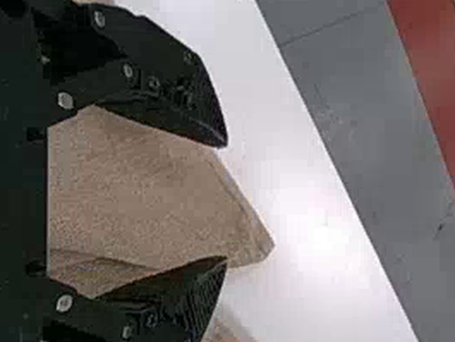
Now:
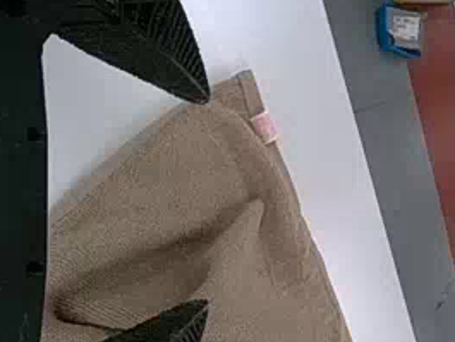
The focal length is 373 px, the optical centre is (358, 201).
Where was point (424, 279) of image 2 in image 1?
[422, 204]
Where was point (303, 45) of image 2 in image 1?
out of view
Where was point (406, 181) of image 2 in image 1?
[390, 103]
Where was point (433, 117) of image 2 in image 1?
[413, 30]
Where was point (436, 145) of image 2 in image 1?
[420, 61]
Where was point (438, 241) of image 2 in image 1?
[433, 164]
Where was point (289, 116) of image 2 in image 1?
out of view
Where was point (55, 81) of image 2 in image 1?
out of view
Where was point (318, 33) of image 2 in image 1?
out of view
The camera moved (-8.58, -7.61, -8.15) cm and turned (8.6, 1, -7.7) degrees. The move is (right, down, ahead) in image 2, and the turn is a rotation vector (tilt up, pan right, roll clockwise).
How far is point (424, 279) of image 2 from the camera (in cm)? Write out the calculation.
Same point in image 1: (422, 204)
Lens distortion: small
Without the rotation = (422, 204) rotated by (-8.6, -1, 7.7) degrees = (411, 269)
Disparity in x = 411 - 424 = -13 px
Pixels from centre = 411 - 358 = 53 px
Depth = (focal length × move right - pixels from centre × move ahead) / disparity = (373 × (-8.58) - 53 × (-8.15)) / (-13) = (-3200.34 - (-431.95)) / (-13) = -2768.39 / (-13) = 213.0 cm
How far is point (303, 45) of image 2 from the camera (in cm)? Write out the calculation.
Same point in image 1: out of view, so can't triangulate
Estimated depth ≈ 41.5 cm
